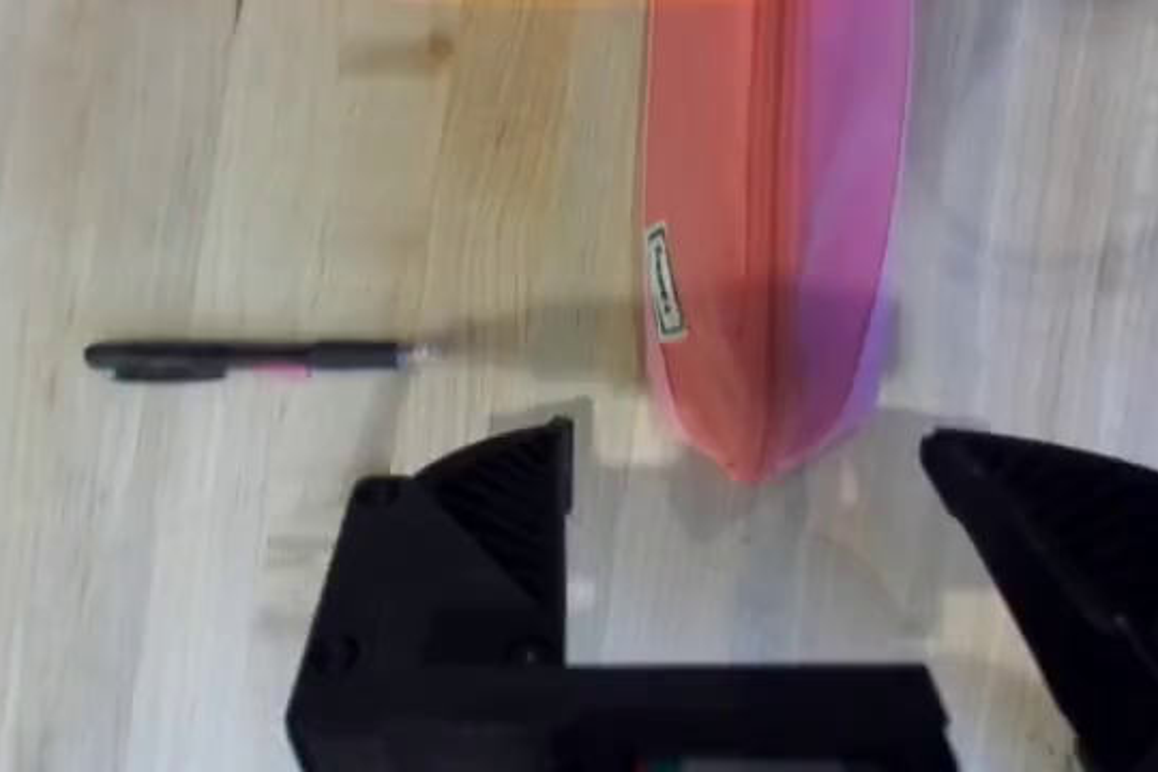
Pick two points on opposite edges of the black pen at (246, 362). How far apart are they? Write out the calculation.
Actual span ≈ 13.3 cm
Endpoints: (86, 362), (421, 362)
Span in the image = 421 − 86 = 335 px
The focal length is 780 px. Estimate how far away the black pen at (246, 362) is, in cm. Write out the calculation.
Depth = focal length × actual span / span in the image = 780 × 13.3 / 335 = 31.0 cm
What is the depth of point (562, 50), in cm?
30.2
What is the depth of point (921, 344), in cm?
28.8
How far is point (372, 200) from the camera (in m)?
0.31
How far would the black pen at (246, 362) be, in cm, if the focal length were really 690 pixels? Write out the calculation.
Depth = focal length × actual span / span in the image = 690 × 13.3 / 335 = 27.4 cm
